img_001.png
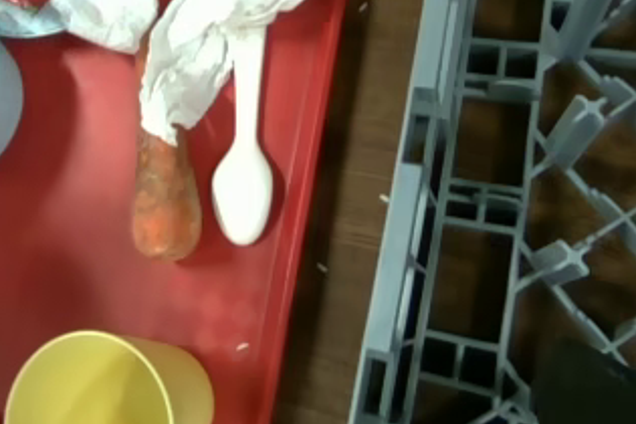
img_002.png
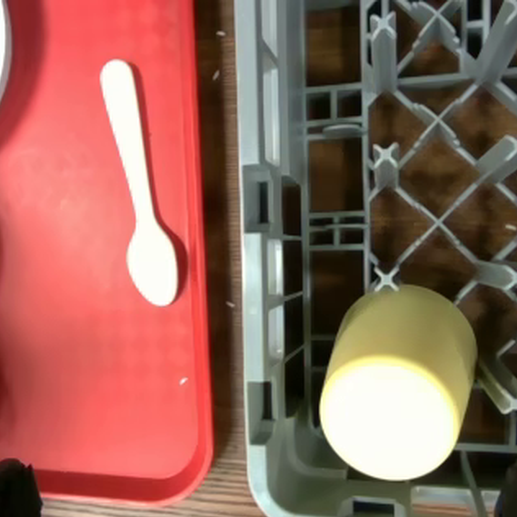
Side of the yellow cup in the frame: right.
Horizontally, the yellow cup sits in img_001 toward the left.
